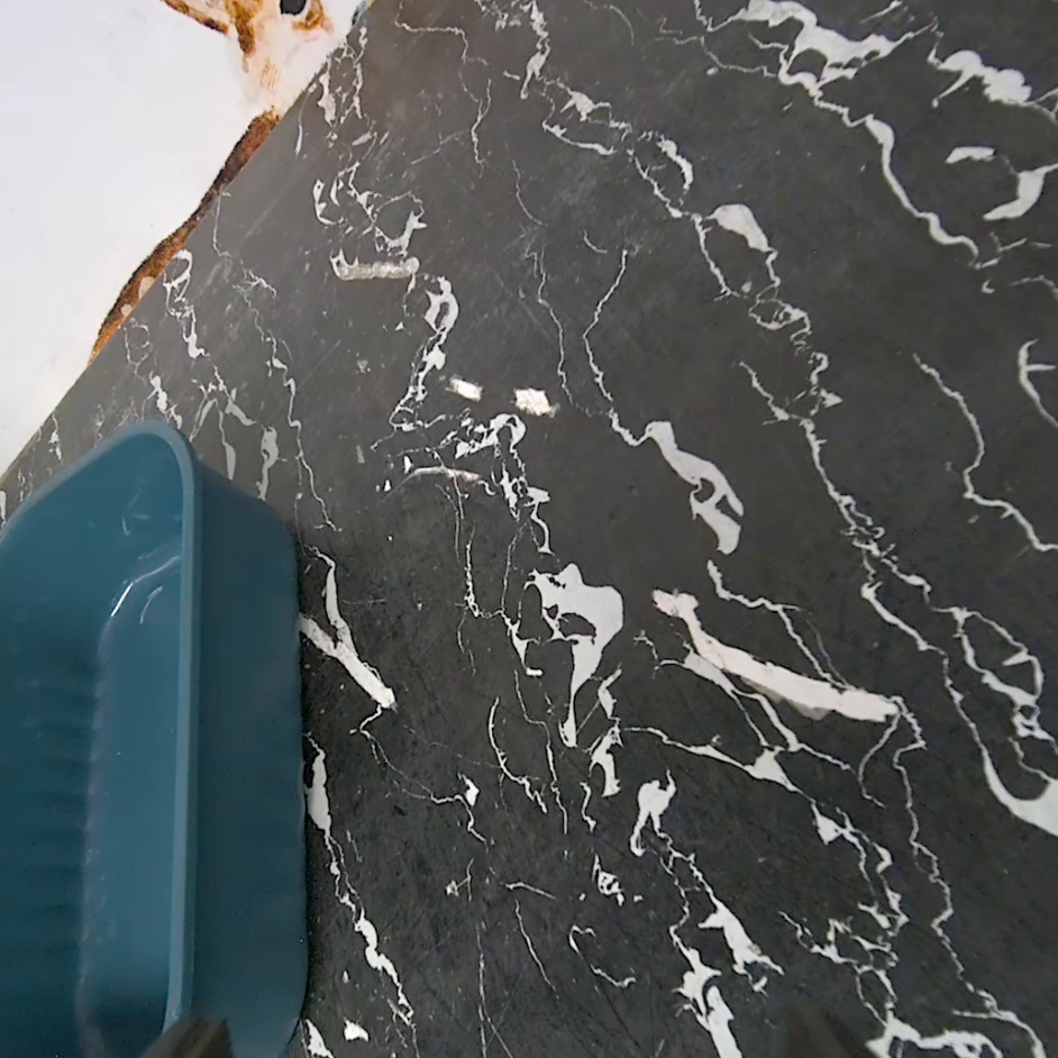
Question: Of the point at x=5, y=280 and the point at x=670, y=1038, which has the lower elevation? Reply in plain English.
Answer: The one that's lower is the point at x=670, y=1038.

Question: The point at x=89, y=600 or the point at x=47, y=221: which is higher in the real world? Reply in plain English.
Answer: Of the point at x=89, y=600 and the point at x=47, y=221, the point at x=47, y=221 is higher.

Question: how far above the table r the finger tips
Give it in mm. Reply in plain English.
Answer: To bring its tips level with the table, the hand must descend 125 mm.

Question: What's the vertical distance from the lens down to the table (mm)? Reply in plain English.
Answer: The lens's height over the table is 214 mm.

